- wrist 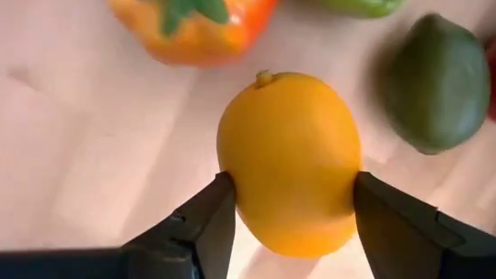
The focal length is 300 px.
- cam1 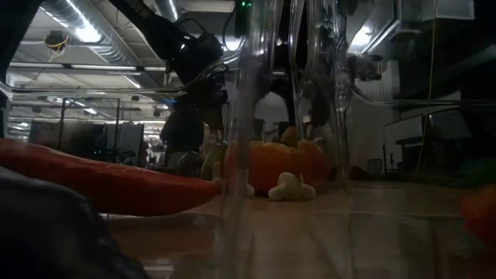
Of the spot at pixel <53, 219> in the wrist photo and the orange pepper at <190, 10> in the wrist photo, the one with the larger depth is the spot at pixel <53, 219> in the wrist photo.
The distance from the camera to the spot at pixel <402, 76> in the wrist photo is 15.5cm.
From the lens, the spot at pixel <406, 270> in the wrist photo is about 7.0cm away.
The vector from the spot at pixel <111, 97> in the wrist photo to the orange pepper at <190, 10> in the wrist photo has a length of 9.4cm.
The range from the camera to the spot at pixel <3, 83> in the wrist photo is 18.1cm.
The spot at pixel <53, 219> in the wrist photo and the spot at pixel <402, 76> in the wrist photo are 23.6cm apart.
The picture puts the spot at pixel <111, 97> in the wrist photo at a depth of 18.6cm.
